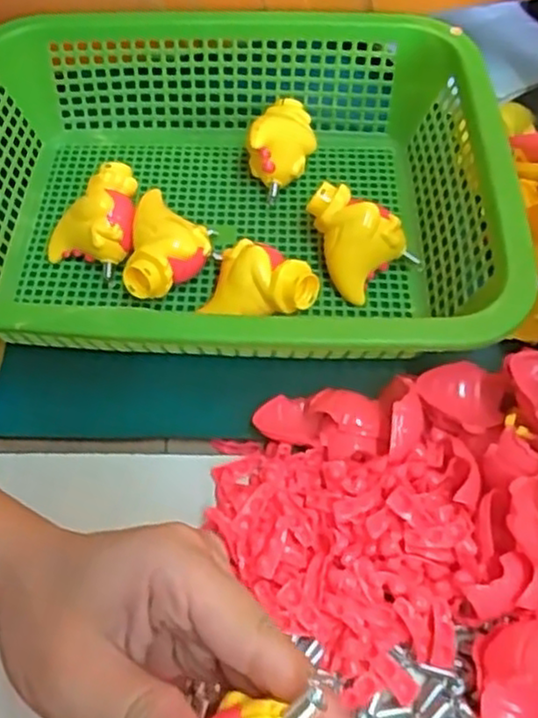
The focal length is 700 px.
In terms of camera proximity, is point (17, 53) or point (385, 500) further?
point (17, 53)

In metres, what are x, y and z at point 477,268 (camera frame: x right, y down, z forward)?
(0.118, -0.053, 0.403)

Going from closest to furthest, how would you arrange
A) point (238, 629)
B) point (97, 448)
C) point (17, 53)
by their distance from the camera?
point (238, 629)
point (97, 448)
point (17, 53)

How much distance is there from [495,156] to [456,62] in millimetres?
92

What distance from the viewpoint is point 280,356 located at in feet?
1.419

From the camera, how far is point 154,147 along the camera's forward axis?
523 mm

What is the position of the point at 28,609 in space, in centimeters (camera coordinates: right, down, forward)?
(-8.2, 8.4, 24.4)

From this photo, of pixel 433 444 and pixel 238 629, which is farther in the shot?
pixel 433 444

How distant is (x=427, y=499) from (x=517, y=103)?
1.123 feet

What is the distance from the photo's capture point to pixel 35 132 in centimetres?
49.9

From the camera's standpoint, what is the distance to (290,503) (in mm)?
372

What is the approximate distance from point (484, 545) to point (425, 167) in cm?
25.8

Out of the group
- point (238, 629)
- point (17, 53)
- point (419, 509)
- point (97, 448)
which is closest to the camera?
point (238, 629)

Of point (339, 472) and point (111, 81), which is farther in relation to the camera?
point (111, 81)

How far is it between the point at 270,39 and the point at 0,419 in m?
0.319

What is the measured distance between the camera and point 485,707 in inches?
13.12

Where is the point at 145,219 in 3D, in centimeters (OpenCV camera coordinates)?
(-7.9, -8.9, 43.3)

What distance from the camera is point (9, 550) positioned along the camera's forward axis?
0.880 feet

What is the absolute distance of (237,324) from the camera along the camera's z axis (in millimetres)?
346

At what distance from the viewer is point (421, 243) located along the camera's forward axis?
482mm

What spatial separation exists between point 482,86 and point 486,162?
62 millimetres

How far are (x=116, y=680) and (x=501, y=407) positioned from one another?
25.4 centimetres

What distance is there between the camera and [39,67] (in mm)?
474
